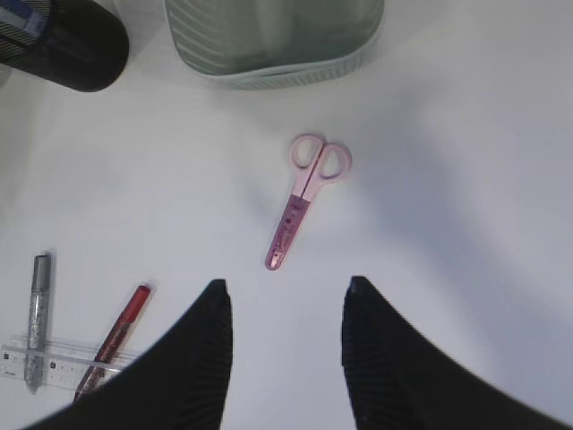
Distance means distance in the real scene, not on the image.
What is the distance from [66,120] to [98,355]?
0.722 feet

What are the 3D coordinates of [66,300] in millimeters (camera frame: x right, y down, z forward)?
(-210, 97, 420)

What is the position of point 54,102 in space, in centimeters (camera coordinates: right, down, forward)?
(-22.3, -9.1, 42.2)

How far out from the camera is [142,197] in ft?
1.331

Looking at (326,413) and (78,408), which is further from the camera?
(326,413)

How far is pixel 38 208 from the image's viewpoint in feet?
1.394

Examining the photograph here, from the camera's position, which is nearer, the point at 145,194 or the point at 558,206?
the point at 558,206

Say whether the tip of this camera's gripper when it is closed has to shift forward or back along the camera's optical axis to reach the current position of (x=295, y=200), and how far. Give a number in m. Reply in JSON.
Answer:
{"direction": "forward", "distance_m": 0.253}

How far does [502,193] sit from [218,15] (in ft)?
0.916

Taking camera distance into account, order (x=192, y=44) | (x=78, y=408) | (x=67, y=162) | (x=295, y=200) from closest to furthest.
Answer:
(x=78, y=408) < (x=192, y=44) < (x=295, y=200) < (x=67, y=162)

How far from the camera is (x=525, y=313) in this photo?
0.348 meters

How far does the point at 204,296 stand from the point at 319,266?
0.278 metres

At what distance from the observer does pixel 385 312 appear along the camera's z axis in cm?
9.7

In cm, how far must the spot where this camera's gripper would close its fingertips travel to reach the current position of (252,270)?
27.1

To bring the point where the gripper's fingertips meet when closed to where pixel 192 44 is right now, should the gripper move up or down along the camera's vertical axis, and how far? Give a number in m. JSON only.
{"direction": "up", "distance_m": 0.140}

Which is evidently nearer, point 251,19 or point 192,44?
point 192,44

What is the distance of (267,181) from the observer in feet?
1.263

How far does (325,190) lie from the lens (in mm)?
376

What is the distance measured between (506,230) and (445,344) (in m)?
0.104

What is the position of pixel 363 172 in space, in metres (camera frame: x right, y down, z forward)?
(0.063, -0.021, 0.370)

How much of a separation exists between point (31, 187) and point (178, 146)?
0.505 ft

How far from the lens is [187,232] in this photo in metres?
0.398

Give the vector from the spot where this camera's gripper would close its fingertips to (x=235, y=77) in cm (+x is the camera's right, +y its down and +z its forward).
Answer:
(-3.4, -10.5, 17.1)

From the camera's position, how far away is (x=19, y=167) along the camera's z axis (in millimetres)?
429

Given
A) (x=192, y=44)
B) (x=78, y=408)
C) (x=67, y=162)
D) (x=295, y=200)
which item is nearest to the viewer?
(x=78, y=408)

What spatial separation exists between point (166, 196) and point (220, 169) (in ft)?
0.185

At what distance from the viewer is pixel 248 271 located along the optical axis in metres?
0.388
